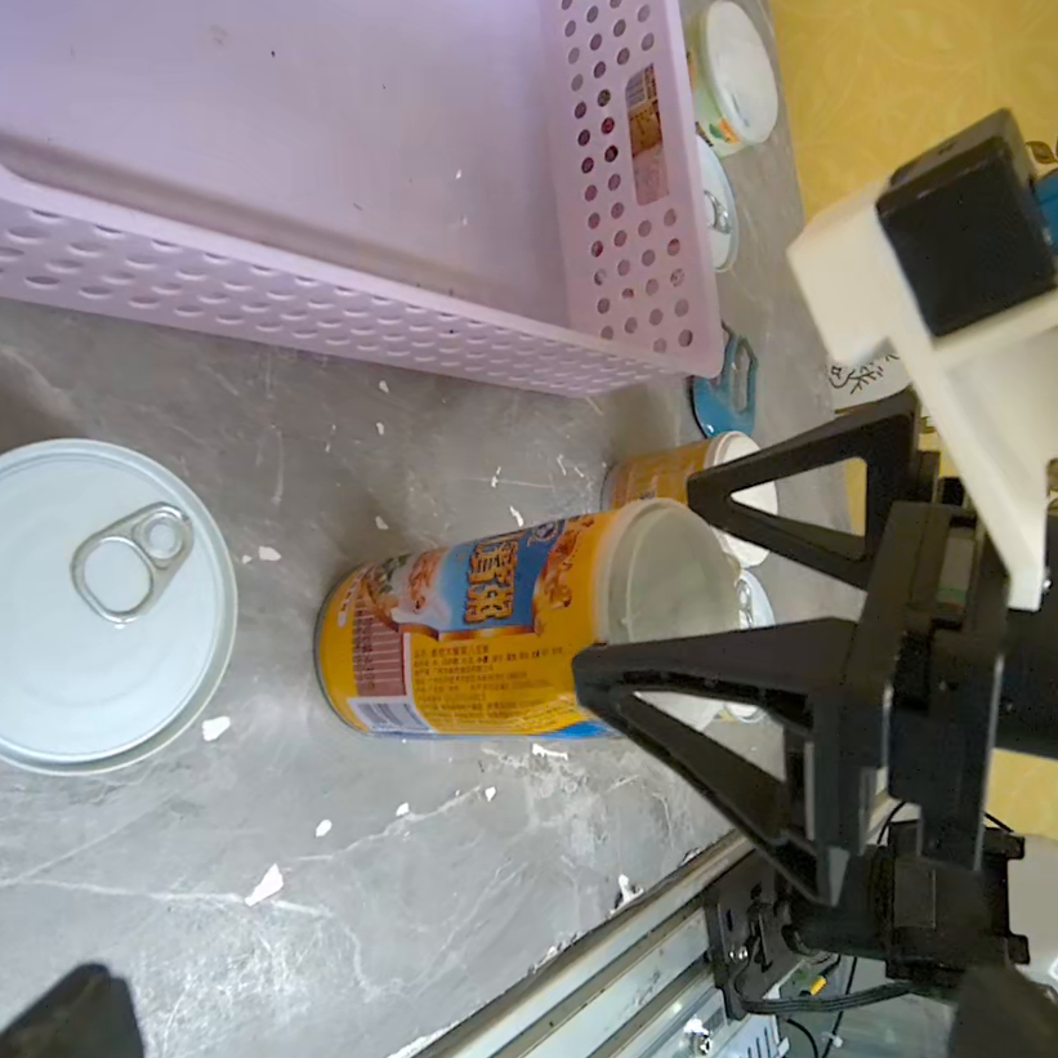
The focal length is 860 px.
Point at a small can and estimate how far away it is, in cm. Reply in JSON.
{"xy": [451, 633], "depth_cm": 28.0}
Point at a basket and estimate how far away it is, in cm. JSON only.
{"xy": [288, 63], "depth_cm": 35.3}
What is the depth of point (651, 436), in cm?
52.8
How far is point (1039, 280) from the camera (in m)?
0.167
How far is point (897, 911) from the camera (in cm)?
49.2
